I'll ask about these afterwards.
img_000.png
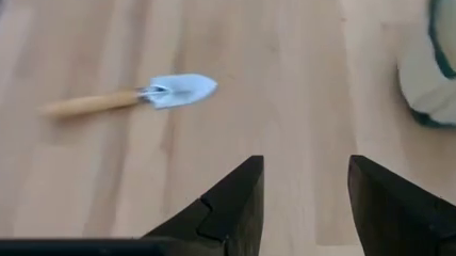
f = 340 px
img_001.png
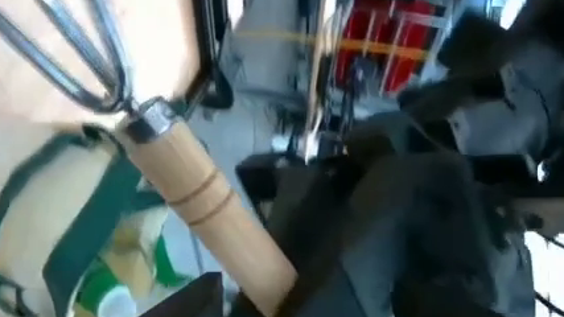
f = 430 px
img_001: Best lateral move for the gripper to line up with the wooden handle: left.
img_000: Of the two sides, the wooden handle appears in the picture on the left.
